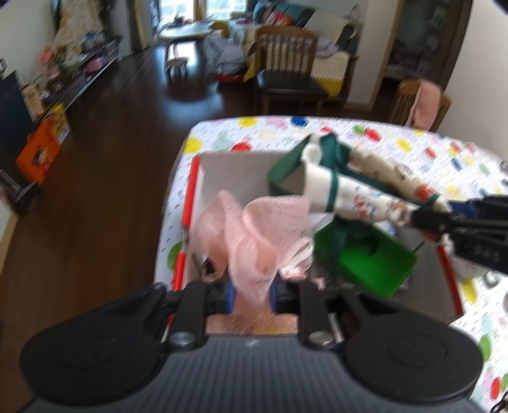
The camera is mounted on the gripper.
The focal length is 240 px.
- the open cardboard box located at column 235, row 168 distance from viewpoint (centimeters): 28
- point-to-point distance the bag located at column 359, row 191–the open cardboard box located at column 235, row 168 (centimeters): 15
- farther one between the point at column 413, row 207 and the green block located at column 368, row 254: green block located at column 368, row 254
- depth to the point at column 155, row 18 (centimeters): 319
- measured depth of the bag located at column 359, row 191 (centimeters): 18
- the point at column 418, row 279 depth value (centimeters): 23
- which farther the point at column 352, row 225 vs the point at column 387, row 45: point at column 387, row 45
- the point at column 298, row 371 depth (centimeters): 5
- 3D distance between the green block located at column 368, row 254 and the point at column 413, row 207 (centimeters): 7
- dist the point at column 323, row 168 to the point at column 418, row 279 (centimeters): 20
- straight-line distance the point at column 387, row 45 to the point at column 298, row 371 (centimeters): 239
